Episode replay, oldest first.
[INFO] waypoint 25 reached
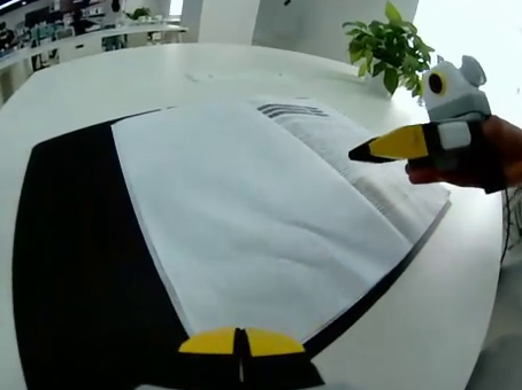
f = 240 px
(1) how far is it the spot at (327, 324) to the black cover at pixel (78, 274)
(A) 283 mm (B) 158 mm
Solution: (B) 158 mm
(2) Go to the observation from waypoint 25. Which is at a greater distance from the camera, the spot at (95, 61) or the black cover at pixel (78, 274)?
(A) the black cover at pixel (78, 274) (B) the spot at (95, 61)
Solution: (B) the spot at (95, 61)
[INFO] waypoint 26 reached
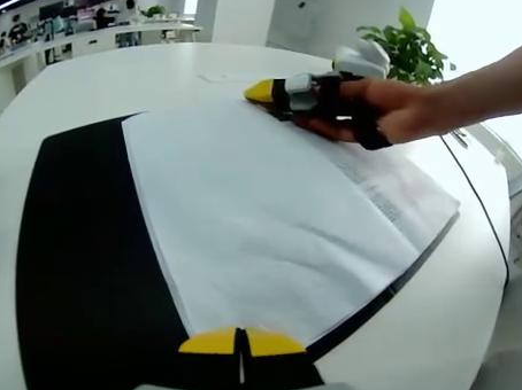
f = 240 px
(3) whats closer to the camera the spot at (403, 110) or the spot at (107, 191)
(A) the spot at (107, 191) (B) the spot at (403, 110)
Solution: (A) the spot at (107, 191)
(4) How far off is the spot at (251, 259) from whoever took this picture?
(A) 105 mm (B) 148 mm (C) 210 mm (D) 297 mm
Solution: (B) 148 mm
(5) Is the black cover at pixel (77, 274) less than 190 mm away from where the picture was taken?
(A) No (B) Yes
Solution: (B) Yes
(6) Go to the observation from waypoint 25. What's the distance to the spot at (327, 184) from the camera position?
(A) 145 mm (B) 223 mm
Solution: (B) 223 mm
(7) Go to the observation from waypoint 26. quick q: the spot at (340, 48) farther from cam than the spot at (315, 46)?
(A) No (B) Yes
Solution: (A) No
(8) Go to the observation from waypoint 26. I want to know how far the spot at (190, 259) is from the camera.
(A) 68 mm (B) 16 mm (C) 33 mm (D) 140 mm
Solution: (D) 140 mm
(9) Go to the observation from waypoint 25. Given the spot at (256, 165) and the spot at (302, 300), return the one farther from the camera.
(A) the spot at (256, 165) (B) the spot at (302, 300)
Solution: (A) the spot at (256, 165)
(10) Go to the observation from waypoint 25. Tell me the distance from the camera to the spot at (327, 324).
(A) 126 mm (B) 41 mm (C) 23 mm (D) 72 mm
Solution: (A) 126 mm
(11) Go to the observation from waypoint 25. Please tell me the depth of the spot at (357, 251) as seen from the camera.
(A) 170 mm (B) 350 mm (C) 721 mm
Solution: (A) 170 mm
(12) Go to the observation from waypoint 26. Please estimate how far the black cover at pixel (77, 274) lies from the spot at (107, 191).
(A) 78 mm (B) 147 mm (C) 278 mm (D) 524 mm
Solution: (A) 78 mm
